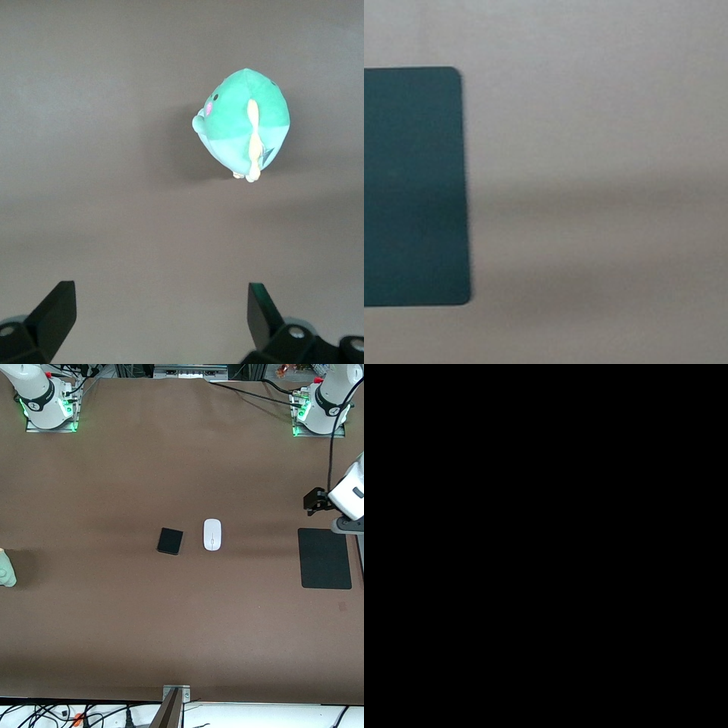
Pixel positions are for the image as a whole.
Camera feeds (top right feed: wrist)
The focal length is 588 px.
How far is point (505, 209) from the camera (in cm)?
50.8
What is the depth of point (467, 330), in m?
0.528
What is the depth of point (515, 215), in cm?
50.9
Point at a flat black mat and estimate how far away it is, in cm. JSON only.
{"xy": [372, 188], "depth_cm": 50.1}
